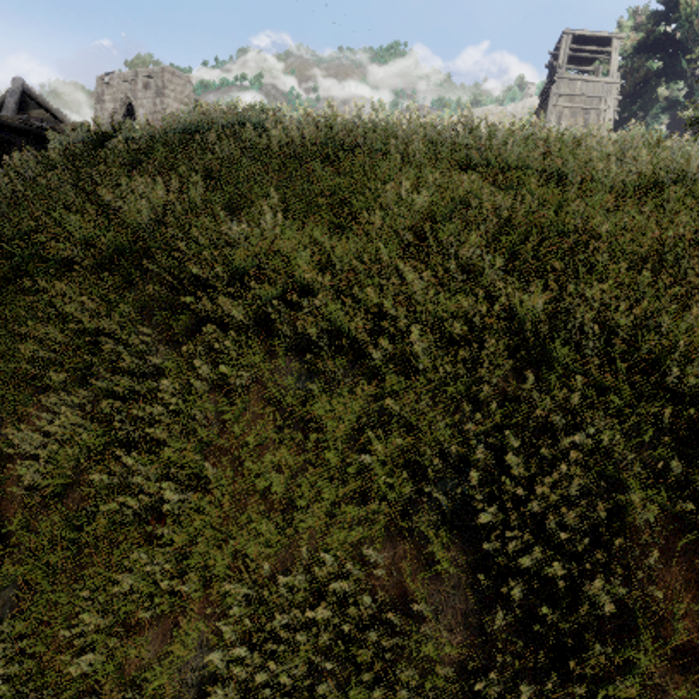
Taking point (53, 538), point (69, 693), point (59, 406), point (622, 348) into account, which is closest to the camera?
point (622, 348)

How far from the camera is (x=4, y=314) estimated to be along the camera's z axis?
327 cm

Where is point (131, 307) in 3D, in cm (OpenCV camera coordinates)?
(-109, -21, 272)

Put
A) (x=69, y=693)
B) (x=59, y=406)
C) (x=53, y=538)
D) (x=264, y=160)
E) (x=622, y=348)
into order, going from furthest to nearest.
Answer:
(x=264, y=160) → (x=59, y=406) → (x=53, y=538) → (x=69, y=693) → (x=622, y=348)

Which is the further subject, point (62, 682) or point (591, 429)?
point (62, 682)

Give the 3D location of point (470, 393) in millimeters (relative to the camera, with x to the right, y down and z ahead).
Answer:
(446, 161, 2026)

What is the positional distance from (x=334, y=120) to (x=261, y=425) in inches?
80.0

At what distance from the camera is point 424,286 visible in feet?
7.09

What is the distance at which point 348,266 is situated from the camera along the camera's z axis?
239 centimetres

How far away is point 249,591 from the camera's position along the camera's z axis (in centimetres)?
186

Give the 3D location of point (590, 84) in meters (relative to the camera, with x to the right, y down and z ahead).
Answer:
(12.61, -13.86, 28.78)

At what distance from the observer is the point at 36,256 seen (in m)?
3.36

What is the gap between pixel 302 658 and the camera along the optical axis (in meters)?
1.75

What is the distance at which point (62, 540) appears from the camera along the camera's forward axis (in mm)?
2298

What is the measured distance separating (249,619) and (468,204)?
80.0 inches

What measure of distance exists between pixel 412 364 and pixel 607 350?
2.23 feet

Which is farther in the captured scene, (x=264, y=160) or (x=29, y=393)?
(x=264, y=160)

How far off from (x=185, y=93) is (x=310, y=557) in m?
33.0

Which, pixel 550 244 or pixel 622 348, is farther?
pixel 550 244

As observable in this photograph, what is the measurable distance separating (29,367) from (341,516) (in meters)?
1.84

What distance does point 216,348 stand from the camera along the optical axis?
2.56 meters

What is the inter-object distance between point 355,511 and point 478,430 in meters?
0.52

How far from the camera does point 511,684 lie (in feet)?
5.03
